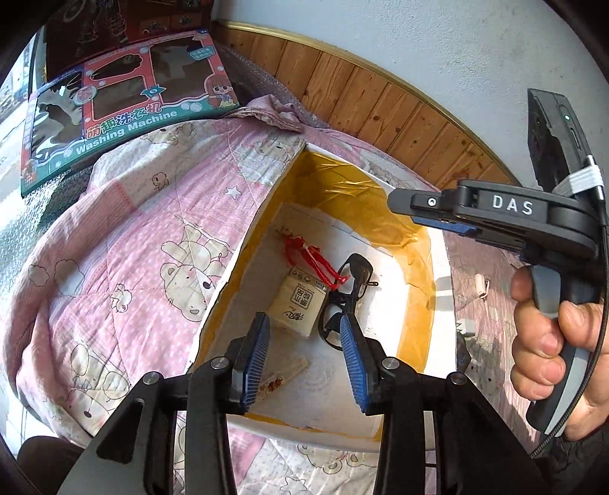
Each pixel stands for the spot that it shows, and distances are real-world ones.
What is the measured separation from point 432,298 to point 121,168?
0.487 meters

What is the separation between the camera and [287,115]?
0.505 m

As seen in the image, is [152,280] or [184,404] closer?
[184,404]

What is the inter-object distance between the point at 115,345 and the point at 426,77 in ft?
2.540

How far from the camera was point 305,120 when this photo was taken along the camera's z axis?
0.558 metres

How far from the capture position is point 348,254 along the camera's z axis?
1.199ft

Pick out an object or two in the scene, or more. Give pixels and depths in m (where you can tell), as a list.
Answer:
- pink quilt [133,236]: 0.259 m
- small packet [284,375]: 0.241 m
- white box [236,267]
- tissue pack [299,305]: 0.267 m
- black glasses [345,301]

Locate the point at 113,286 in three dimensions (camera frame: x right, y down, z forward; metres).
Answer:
(-0.237, 0.036, 0.218)

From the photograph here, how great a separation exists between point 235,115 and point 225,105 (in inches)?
1.49

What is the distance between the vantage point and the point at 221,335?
0.241 metres

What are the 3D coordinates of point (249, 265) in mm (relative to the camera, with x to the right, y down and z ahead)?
(-71, 10, 296)

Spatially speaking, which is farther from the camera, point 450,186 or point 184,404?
point 450,186

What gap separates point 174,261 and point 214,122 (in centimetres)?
29.6

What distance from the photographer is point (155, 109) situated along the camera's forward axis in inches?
11.96

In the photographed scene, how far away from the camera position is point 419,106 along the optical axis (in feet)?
1.482

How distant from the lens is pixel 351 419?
23.5cm

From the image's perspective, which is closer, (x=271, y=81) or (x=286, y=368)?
(x=286, y=368)

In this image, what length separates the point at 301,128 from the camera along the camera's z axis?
515 millimetres
